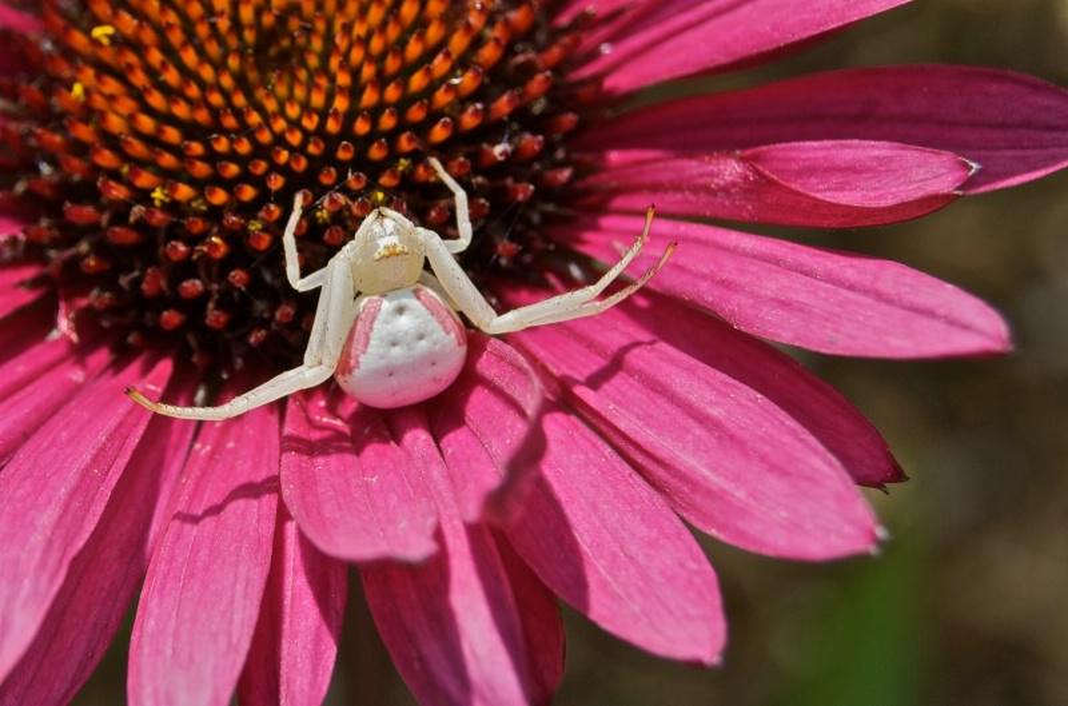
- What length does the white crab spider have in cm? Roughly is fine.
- roughly 3 centimetres
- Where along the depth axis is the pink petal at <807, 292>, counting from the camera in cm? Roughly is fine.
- roughly 8 centimetres
